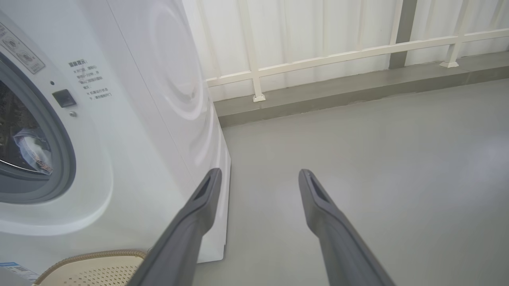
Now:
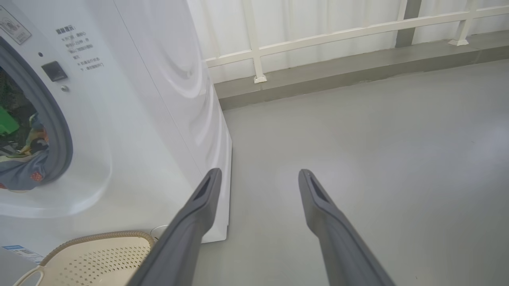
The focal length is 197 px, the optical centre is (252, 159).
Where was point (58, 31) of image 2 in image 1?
[70, 64]
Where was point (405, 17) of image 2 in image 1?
[396, 41]
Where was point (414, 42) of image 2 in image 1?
[407, 64]
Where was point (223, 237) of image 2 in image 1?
[220, 257]
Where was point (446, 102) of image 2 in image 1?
[439, 122]
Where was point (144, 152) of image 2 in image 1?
[145, 173]
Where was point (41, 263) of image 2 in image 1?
[36, 282]
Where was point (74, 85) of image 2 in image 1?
[82, 112]
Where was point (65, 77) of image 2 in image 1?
[74, 103]
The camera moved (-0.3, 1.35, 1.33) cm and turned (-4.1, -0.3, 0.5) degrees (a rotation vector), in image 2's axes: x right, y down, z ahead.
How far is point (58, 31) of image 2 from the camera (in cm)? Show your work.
Same point in image 1: (70, 64)
Lens distortion: too large to triangulate
Estimated depth ~ 20.0 cm
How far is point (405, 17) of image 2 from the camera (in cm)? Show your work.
Same point in image 1: (396, 41)
Lens distortion: too large to triangulate
Estimated depth ~ 100.1 cm
